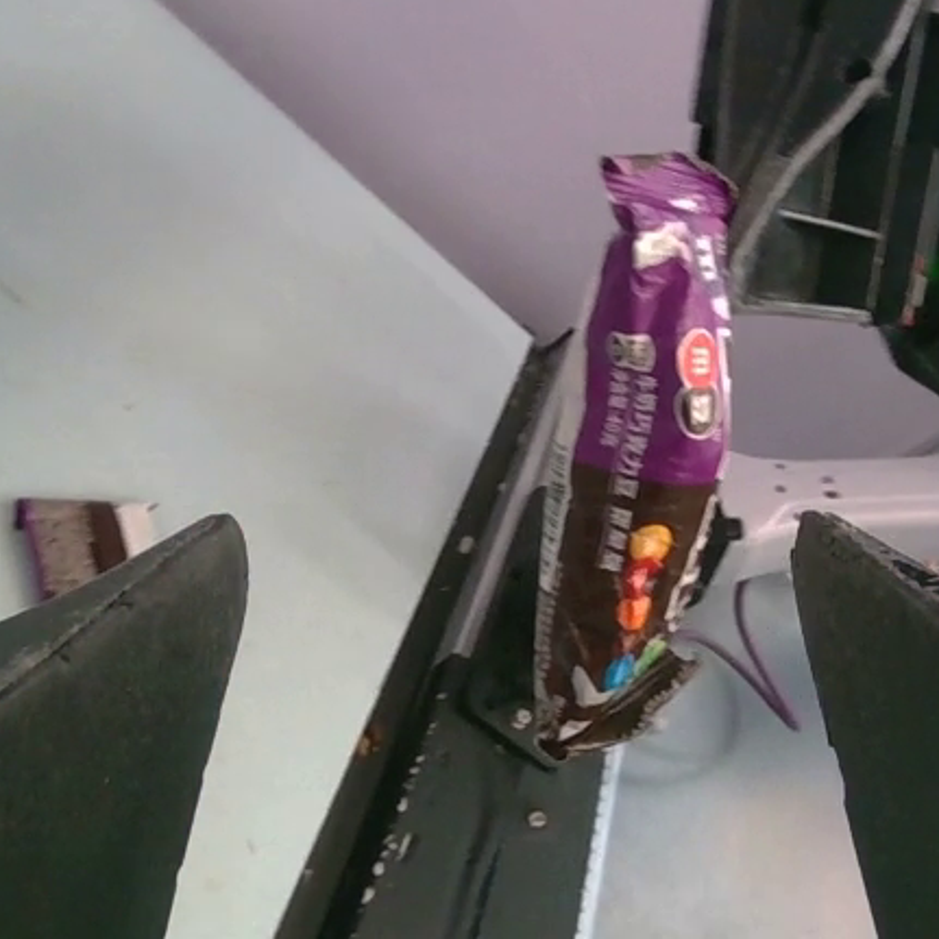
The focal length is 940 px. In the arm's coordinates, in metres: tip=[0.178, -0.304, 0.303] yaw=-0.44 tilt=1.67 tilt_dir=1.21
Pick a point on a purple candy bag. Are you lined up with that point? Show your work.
Purple candy bag: pixel (641, 421)
Spot straight below the gripper: left of the picture
Gap right in the picture ≈ 0.020 m
Gap up in the picture ≈ 0.029 m
Picture right, in the arm's axes = (cos(yaw), sin(yaw)) = (cos(-0.44), sin(-0.44)) = (0.905, -0.426)
Picture up, in the arm's axes = (-sin(yaw), cos(yaw)) = (0.426, 0.905)
Move = gap right × picture right + gap up × picture up = 0.020 × (0.905, -0.426) + 0.029 × (0.426, 0.905) = (0.030, 0.018) m
Goal = tip + move = (0.178, -0.304) + (0.030, 0.018) = (0.208, -0.286) m
Length of the move = √(0.030² + 0.018²) = 0.035 m
Lined up (within 0.02 m)? 0.035 ≥ 0.02, so no
